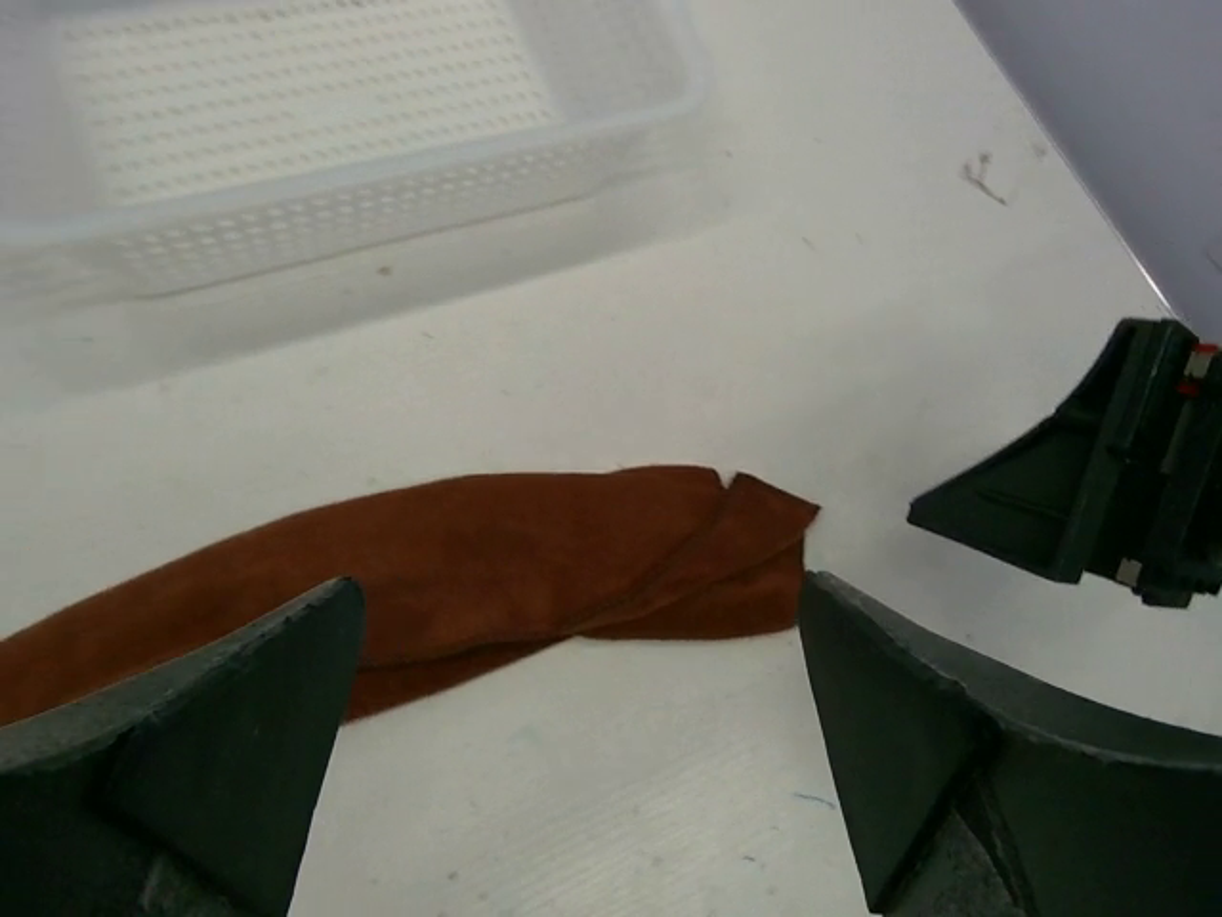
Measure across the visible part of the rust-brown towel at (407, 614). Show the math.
True span ≈ 9.7 cm
Opposite edges: (383, 494), (424, 694)
Span in the image = √((424 - 383)² + (694 - 494)²) = 204 px
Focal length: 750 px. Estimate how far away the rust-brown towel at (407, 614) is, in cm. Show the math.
Depth = focal length × true span / span in the image = 750 × 9.7 / 204 = 35.7 cm
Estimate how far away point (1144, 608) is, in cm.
46.4
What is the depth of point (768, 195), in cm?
50.3
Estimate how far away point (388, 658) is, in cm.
33.7
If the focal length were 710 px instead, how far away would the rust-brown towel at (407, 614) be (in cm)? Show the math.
Depth = focal length × true span / span in the image = 710 × 9.7 / 204 = 33.8 cm
